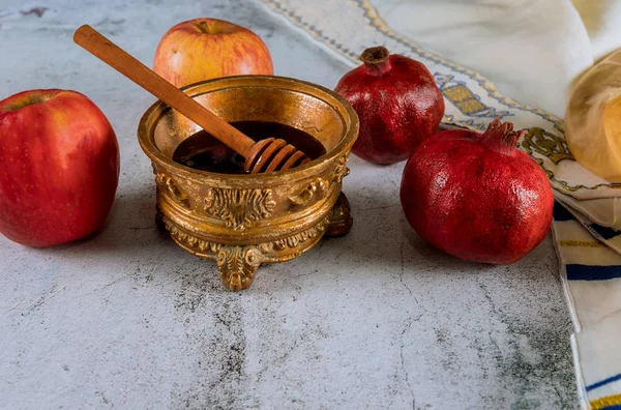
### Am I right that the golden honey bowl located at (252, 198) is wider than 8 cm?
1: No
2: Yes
2

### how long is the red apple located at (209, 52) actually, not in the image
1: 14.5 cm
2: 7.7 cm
2

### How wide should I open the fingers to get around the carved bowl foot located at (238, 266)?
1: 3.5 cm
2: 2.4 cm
2

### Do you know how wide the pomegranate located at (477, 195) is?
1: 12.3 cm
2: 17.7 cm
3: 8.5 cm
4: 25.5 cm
3

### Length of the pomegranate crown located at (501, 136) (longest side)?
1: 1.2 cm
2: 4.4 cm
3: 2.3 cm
3

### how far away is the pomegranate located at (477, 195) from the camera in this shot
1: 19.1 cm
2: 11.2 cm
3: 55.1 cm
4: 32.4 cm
3

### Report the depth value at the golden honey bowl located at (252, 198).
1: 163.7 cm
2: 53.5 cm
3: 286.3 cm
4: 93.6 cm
2

